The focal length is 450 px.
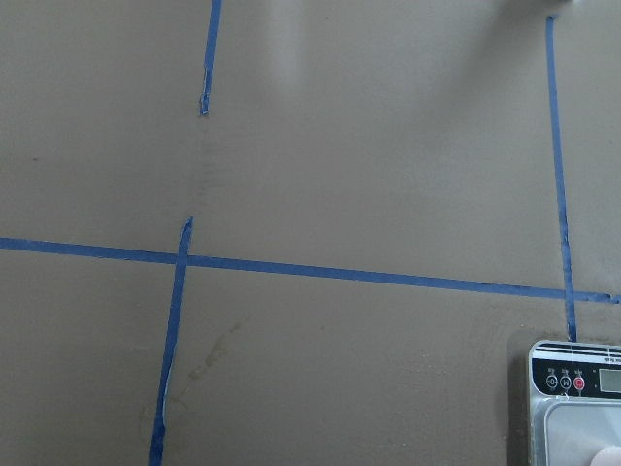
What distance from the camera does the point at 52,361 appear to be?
38.3cm

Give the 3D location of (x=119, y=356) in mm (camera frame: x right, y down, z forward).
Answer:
(-167, 106, 393)

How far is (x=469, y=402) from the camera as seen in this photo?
0.436 m

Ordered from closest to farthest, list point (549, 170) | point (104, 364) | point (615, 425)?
point (104, 364) < point (615, 425) < point (549, 170)

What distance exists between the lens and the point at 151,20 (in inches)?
18.45

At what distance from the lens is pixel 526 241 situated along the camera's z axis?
0.485 meters

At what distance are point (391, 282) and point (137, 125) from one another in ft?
0.964

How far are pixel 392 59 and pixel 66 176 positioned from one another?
36.0cm

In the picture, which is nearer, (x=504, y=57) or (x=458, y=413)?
(x=458, y=413)

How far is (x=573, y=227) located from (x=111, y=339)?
1.601 feet

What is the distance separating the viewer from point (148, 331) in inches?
15.82

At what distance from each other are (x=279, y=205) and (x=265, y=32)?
0.195m

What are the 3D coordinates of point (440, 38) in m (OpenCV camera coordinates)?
(0.150, -0.230, 0.525)

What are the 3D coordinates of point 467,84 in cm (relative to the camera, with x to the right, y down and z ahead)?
(17.9, -17.3, 51.7)

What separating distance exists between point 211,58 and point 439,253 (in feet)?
1.022

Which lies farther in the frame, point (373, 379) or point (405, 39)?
point (405, 39)

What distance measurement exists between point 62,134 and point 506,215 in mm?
457

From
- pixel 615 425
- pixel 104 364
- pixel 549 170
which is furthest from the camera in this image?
pixel 549 170

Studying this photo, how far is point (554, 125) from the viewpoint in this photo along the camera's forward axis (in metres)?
0.525

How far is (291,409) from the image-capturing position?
0.408 metres

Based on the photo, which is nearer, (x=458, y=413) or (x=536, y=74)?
(x=458, y=413)

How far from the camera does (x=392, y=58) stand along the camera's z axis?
1.665 ft

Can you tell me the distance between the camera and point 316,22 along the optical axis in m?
0.502
